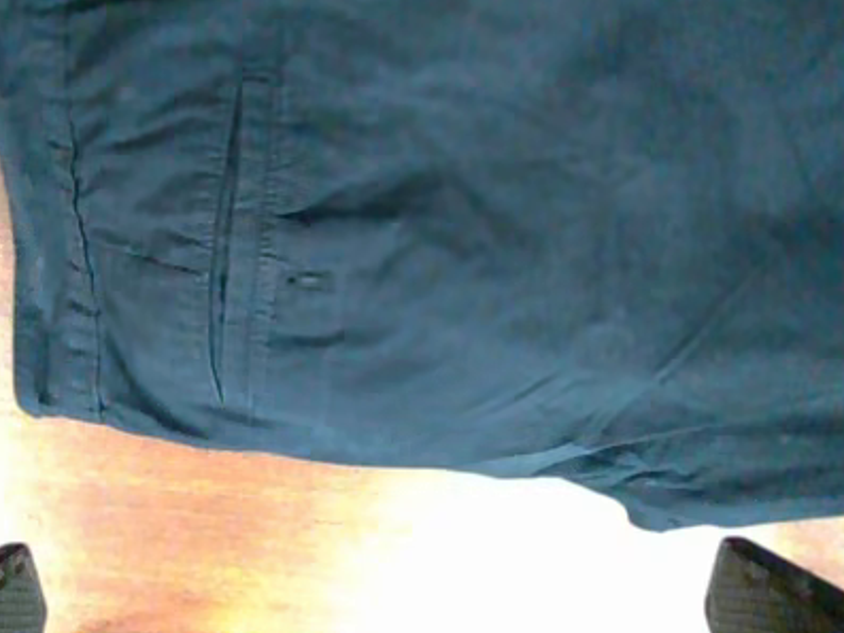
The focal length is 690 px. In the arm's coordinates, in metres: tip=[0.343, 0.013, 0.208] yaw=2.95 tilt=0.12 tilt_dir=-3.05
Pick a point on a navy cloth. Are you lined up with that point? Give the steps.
Navy cloth: at (587, 217)
Going straight down, the gripper lands at: (324, 215)
Gap right in the picture ≈ 0.115 m
Gap up in the picture ≈ -0.006 m
Picture right, in the arm's axes = (cos(yaw), sin(yaw)) = (cos(2.95), sin(2.95)) = (-0.982, 0.190)
Picture up, in the arm's axes = (-sin(yaw), cos(yaw)) = (-0.190, -0.982)
Move = gap right * picture right + gap up * picture up = 0.115 * (-0.982, 0.190) + (-0.006) * (-0.190, -0.982) = (-0.112, 0.028) m
Target = tip + move = (0.343, 0.013) + (-0.112, 0.028) = (0.231, 0.041) m
Length of the move = sqrt((-0.112)^2 + 0.028^2) = 0.115 m
Lined up (within 0.02 m)? 0.115 >= 0.02, so no
